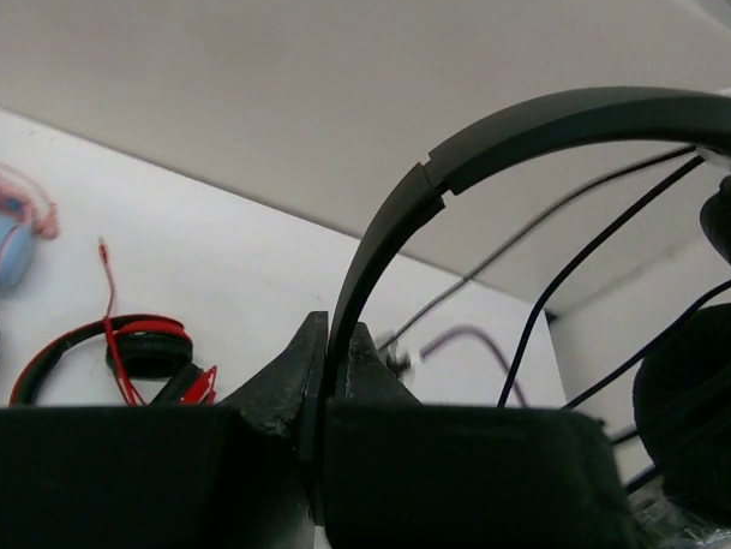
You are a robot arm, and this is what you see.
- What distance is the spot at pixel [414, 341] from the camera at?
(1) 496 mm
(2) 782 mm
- (2)
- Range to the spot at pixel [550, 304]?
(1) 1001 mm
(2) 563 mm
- (1)
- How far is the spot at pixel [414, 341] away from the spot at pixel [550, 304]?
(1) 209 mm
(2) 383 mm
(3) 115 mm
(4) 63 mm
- (2)
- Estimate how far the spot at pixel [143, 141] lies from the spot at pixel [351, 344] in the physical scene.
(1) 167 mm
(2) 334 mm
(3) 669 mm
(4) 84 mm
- (3)
